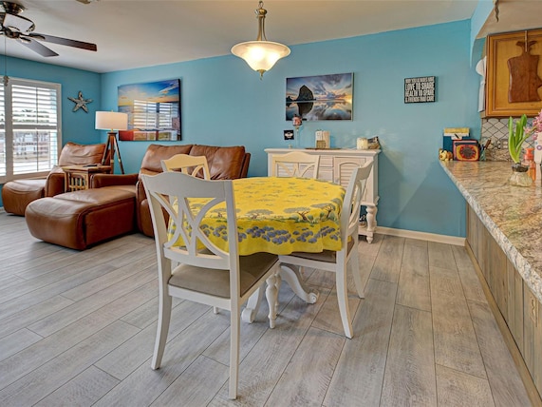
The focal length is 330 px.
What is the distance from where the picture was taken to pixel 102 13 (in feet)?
10.4

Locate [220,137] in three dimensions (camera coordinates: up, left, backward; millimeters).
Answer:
(972, 744, -4850)

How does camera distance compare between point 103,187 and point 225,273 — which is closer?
point 225,273

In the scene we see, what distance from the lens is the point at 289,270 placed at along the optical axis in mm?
2178

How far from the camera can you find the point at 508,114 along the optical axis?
9.41ft

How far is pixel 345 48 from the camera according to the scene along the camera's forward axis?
12.6ft

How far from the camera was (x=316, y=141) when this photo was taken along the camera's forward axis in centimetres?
393

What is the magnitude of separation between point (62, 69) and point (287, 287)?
5414 mm

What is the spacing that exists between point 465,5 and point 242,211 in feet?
9.63

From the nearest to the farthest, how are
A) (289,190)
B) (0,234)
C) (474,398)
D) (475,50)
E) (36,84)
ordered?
(474,398), (289,190), (475,50), (0,234), (36,84)

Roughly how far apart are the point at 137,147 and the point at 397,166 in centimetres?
421

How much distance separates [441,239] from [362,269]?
1.33m

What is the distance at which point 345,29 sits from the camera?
11.6ft

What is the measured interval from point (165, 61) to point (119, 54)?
66cm

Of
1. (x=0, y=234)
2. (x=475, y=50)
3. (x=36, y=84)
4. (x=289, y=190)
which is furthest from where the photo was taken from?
(x=36, y=84)

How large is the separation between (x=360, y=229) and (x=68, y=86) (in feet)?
17.4

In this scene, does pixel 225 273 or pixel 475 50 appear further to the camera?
pixel 475 50

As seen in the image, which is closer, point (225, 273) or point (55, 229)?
point (225, 273)

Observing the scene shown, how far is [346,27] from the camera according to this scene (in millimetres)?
3481

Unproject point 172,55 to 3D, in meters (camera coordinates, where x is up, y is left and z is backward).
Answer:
(2.11, 1.41, -4.68)

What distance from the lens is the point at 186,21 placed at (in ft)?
11.0

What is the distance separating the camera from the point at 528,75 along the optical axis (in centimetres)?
275

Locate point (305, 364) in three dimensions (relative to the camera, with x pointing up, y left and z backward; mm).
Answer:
(-801, -169, -1646)
